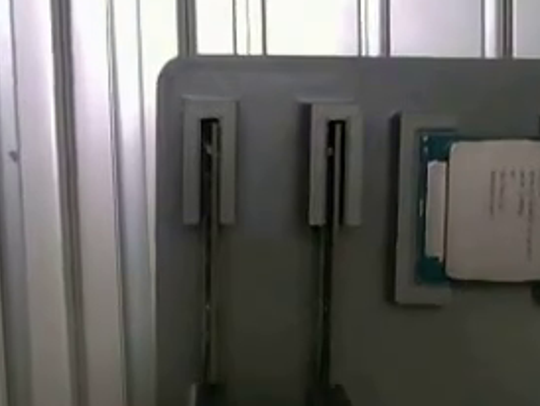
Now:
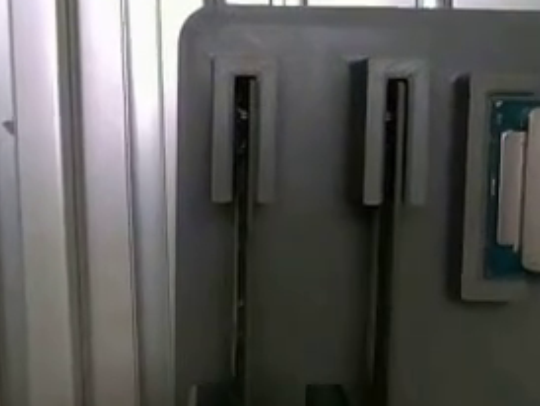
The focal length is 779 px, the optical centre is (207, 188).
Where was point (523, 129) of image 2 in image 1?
[445, 159]
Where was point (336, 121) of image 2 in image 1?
[289, 152]
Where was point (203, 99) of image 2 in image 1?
[175, 136]
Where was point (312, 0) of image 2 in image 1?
[269, 48]
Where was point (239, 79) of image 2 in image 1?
[204, 121]
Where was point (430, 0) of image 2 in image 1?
[373, 46]
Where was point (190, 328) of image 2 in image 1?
[167, 328]
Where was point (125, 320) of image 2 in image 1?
[112, 321]
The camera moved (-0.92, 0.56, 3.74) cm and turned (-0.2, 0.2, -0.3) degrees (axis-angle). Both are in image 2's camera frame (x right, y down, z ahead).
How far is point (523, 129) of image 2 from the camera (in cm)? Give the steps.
Same point in image 1: (445, 159)
Lens distortion: small
Without the rotation = (445, 159) rotated by (0.2, -0.2, 0.3) degrees = (442, 158)
Shift in x = 442 - 523 = -81 px
Pixels from centre = 442 - 207 = 235 px
Depth = (focal length * move right - pixels from centre * move ahead) / shift = (779 * (-0.92) - 235 * 3.74) / (-81) = (-716.68 - 878.9) / (-81) = -1595.58 / (-81) = 19.7 cm
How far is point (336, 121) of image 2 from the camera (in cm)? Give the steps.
Same point in image 1: (289, 152)
Lens distortion: small
Without the rotation = (289, 152) rotated by (0.2, -0.2, 0.3) degrees = (286, 150)
Shift in x = 286 - 336 = -50 px
Pixels from centre = 286 - 207 = 79 px
Depth = (focal length * move right - pixels from centre * move ahead) / shift = (779 * (-0.92) - 79 * 3.74) / (-50) = (-716.68 - 295.46) / (-50) = -1012.14 / (-50) = 20.2 cm
